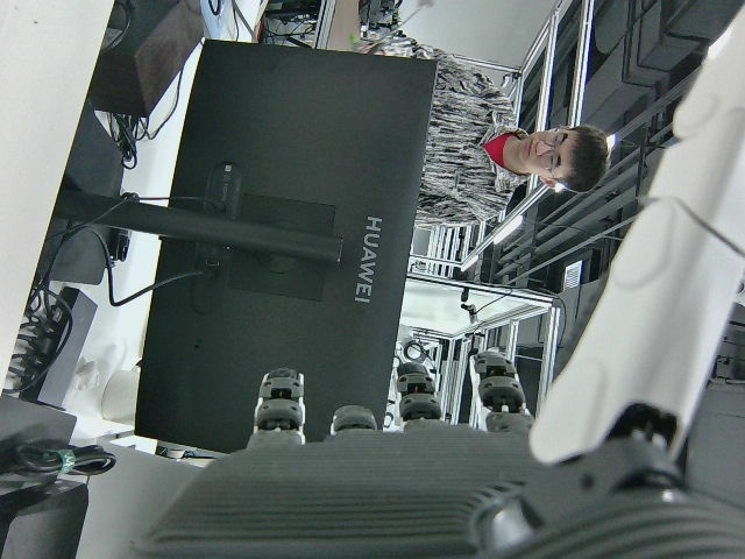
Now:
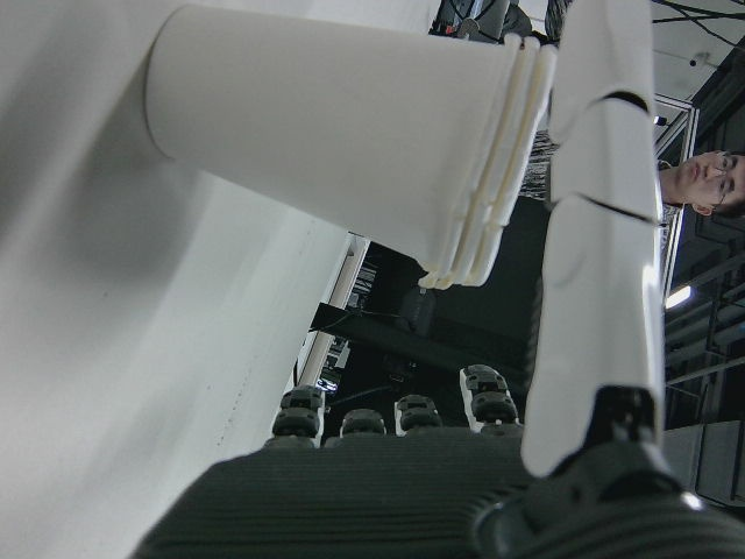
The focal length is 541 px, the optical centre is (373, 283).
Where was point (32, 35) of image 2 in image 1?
out of view
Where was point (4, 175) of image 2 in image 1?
out of view
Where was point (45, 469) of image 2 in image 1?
out of view
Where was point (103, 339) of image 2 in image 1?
out of view
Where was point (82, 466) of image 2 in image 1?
out of view
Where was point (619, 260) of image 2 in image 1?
moved
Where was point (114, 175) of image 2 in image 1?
out of view
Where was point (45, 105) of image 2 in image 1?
out of view
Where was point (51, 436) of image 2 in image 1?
out of view
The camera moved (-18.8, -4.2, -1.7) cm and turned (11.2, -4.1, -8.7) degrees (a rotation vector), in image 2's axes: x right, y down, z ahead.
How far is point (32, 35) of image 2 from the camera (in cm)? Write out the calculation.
Match in image 1: out of view, so can't triangulate
Estimated depth ≈ 12.2 cm
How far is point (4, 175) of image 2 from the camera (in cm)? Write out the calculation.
Match in image 1: out of view, so can't triangulate
Estimated depth ≈ 12.7 cm
